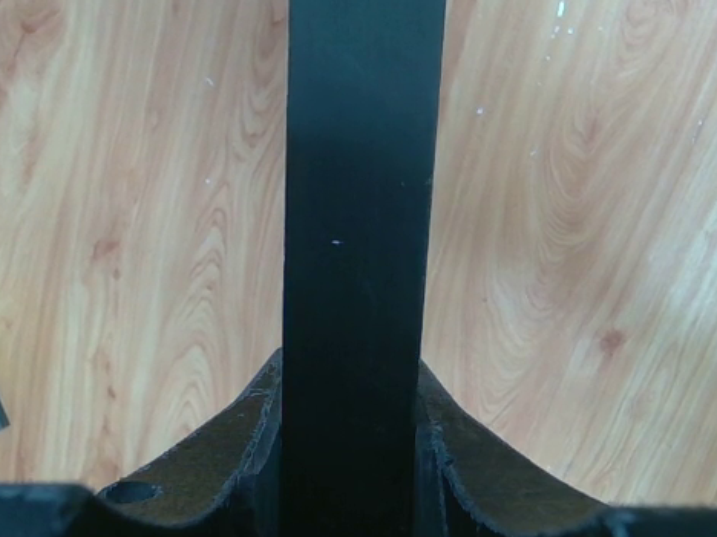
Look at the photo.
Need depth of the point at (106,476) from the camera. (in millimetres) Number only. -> 522
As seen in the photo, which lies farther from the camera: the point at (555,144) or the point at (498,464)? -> point at (555,144)
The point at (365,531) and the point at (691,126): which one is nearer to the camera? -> point at (365,531)
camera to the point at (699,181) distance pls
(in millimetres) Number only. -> 376
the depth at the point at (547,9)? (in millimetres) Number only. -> 376
